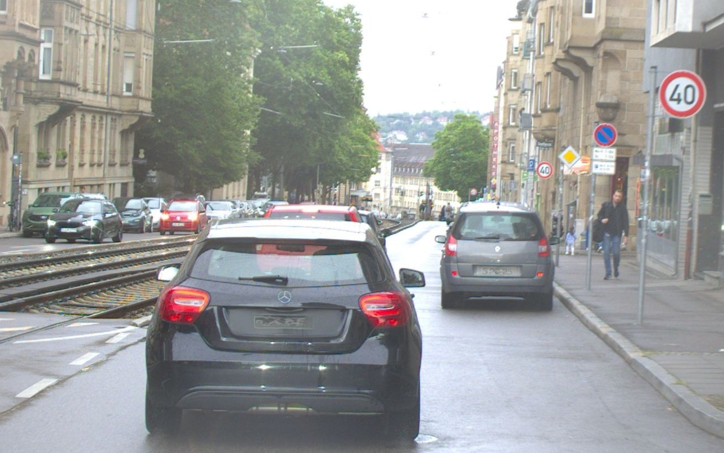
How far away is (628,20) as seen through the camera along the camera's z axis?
65068mm

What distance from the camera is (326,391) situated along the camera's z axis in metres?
11.6

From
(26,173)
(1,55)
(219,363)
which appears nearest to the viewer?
(219,363)

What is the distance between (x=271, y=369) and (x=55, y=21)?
6804cm

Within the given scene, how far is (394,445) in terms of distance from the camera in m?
11.9

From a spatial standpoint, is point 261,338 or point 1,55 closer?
point 261,338

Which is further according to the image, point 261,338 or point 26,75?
point 26,75

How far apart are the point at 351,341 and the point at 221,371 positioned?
0.80 meters

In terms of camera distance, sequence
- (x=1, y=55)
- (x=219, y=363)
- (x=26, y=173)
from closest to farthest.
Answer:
(x=219, y=363)
(x=1, y=55)
(x=26, y=173)

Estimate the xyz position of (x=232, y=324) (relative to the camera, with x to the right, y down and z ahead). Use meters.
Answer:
(-0.78, 0.59, 11.58)

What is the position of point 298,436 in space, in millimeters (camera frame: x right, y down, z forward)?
(-396, 1311, 12100)

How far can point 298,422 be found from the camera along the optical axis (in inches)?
465

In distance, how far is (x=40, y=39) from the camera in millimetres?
74385

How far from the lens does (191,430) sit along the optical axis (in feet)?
40.0

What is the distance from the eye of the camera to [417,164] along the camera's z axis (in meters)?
12.0

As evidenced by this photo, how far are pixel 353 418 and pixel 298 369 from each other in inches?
17.7

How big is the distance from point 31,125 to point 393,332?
224 feet

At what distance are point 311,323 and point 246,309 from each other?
1.33 feet

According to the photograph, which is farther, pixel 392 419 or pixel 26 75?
pixel 26 75

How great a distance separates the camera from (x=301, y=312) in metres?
11.6

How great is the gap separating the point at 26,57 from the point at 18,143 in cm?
467

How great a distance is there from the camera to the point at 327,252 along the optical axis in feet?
38.7

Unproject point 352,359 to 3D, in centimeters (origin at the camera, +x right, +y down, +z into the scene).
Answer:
(-6, 80, 1169)
